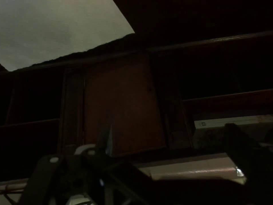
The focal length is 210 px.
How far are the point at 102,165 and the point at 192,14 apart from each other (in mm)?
381

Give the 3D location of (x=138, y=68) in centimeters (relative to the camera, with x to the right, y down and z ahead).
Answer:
(0.4, -7.5, 45.5)

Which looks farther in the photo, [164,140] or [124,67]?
[124,67]

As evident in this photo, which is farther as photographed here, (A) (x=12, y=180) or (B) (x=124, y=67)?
(B) (x=124, y=67)

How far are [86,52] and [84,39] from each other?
0.119 feet

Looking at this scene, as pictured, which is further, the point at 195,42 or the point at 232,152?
the point at 195,42

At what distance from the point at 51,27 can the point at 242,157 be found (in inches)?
14.92

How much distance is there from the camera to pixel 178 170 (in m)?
0.402

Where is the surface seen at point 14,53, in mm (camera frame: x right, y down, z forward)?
(-255, -102, 427)

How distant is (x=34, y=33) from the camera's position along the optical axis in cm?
39.0

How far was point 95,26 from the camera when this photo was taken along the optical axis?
39.5cm

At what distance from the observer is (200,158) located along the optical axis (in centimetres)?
35.2

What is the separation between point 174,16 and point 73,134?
295 mm

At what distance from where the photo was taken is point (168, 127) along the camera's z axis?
1.279ft

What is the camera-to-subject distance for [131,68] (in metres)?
0.456

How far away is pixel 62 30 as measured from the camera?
15.49 inches

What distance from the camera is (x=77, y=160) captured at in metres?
0.112
